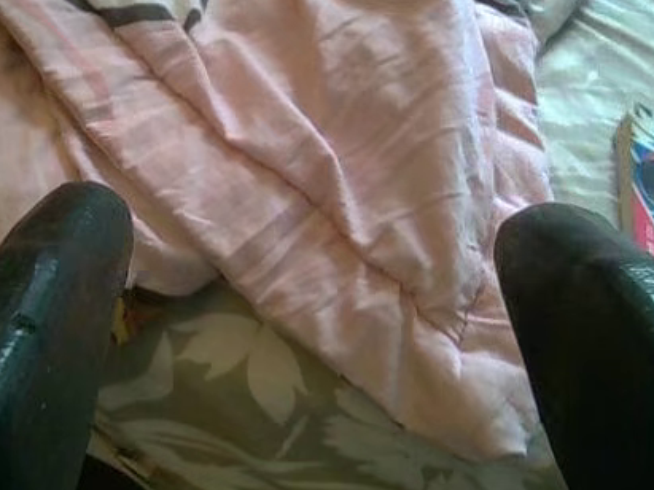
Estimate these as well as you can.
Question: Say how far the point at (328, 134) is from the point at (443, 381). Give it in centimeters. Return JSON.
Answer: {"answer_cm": 13.2}

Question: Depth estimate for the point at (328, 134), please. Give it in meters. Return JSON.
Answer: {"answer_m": 0.332}

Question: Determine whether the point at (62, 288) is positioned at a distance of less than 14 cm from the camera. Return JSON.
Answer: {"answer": true}

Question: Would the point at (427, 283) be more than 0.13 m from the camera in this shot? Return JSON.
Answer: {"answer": true}

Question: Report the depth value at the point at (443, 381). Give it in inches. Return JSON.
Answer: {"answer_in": 11.7}

